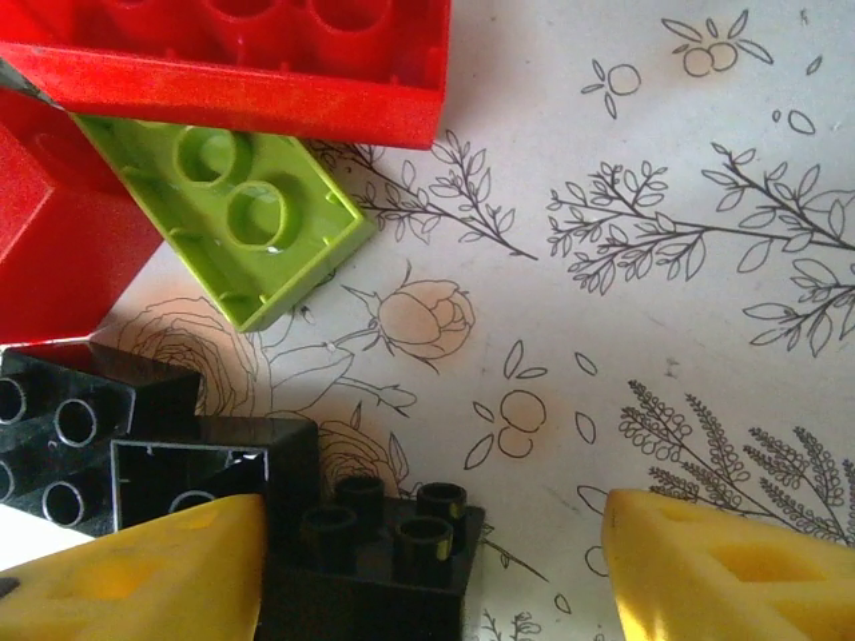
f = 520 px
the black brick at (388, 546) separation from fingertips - 1.0 cm
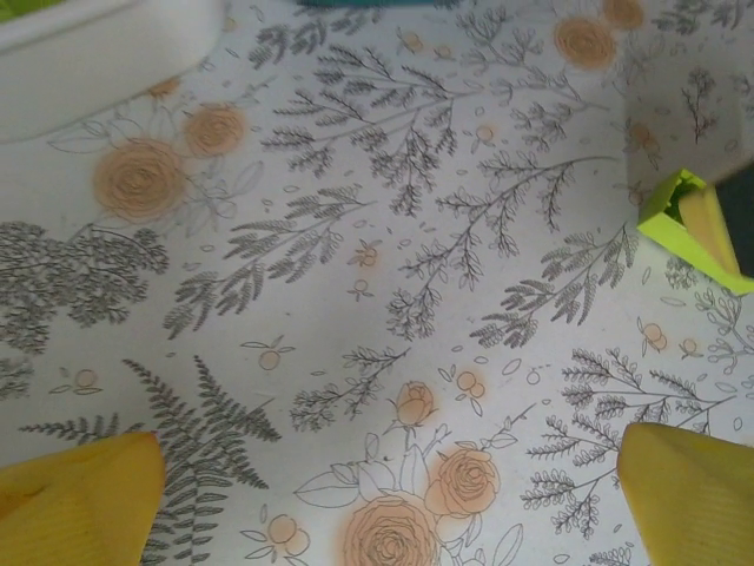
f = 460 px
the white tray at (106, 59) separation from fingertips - 19.3 cm
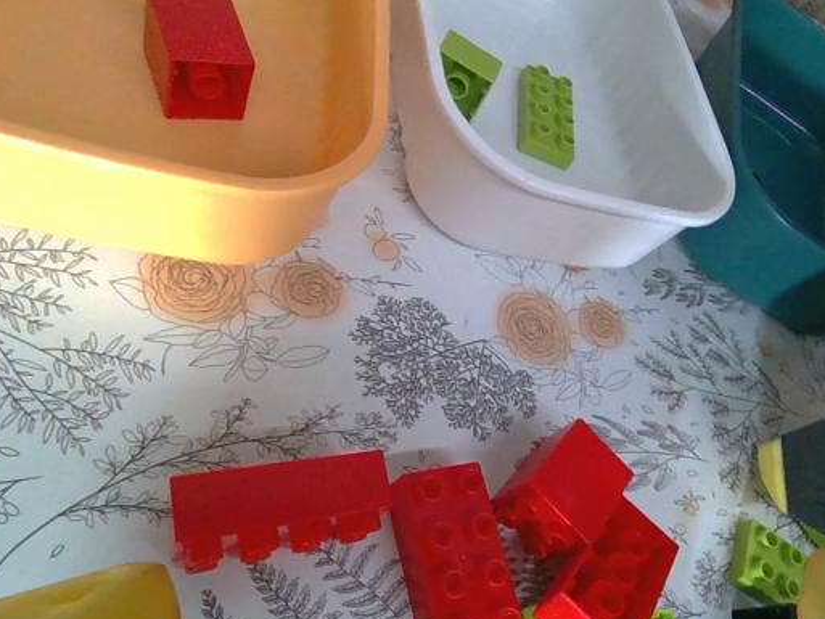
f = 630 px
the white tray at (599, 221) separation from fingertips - 21.1 cm
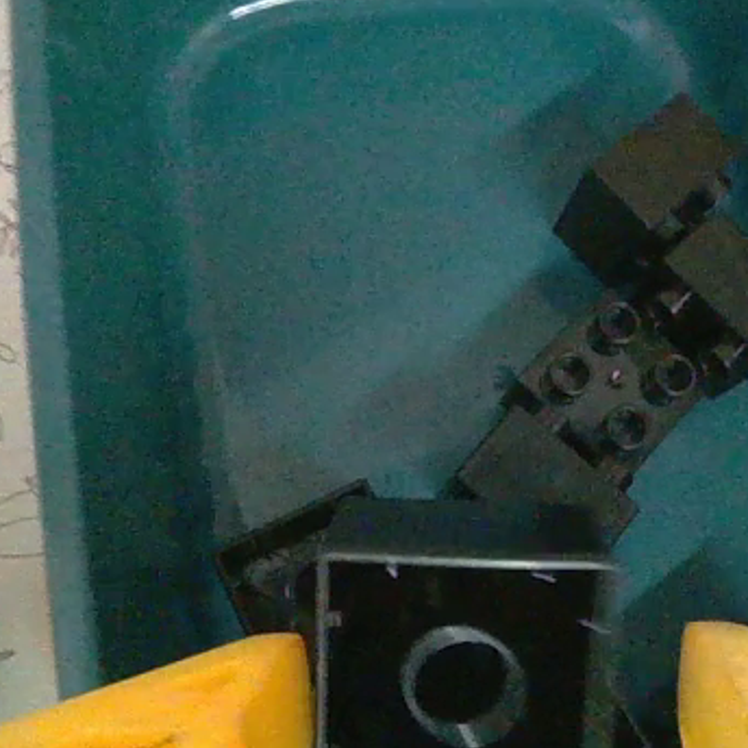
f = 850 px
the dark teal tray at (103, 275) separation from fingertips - 9.8 cm
